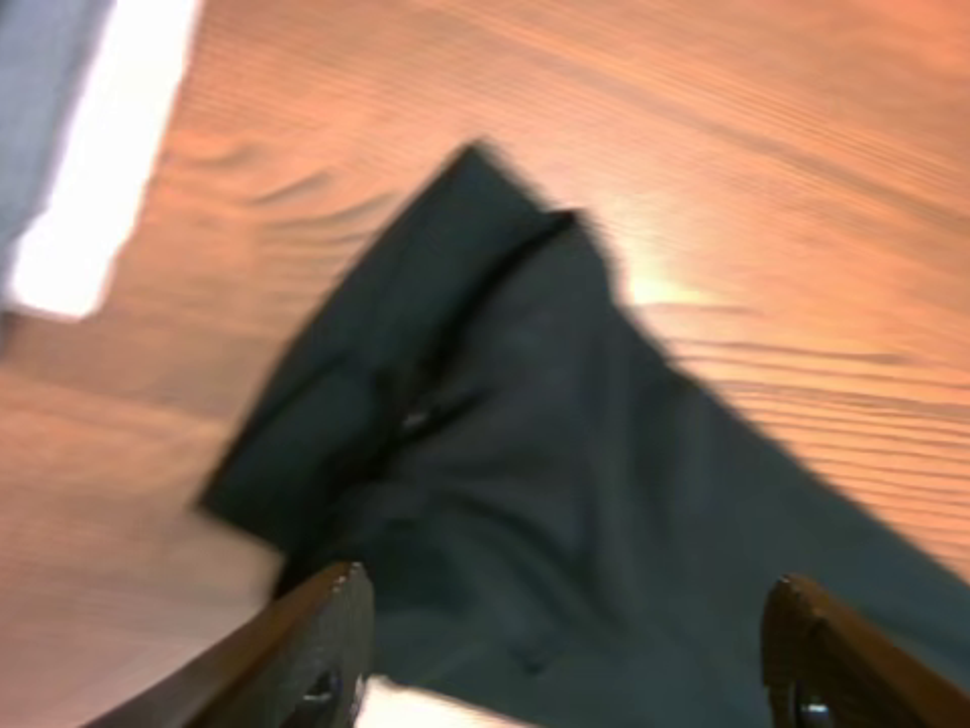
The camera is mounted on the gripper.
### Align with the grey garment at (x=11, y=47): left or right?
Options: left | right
left

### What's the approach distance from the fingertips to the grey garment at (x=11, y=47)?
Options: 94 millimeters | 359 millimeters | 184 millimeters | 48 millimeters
184 millimeters

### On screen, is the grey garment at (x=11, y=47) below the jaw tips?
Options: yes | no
no

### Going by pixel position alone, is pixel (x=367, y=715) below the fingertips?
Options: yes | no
yes

